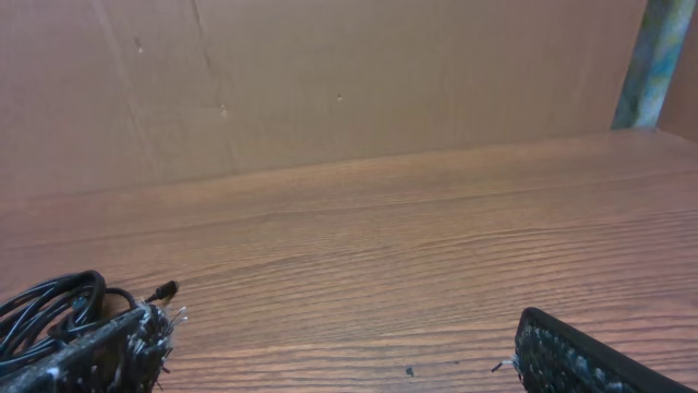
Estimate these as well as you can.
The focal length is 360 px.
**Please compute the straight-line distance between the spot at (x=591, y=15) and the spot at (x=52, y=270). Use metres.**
0.827 metres

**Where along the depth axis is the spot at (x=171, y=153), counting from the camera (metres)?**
0.608 metres

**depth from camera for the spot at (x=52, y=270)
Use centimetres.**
42.9 centimetres

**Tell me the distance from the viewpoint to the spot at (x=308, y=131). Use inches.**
23.6 inches

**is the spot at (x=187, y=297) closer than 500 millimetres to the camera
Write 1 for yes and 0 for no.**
1

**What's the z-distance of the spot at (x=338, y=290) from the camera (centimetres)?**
34.6 centimetres

